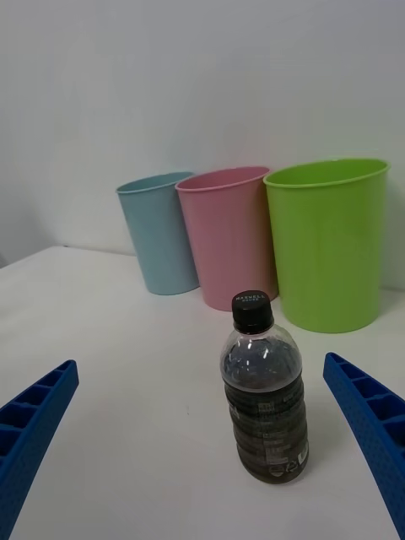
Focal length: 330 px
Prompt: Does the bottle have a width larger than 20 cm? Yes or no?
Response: No.

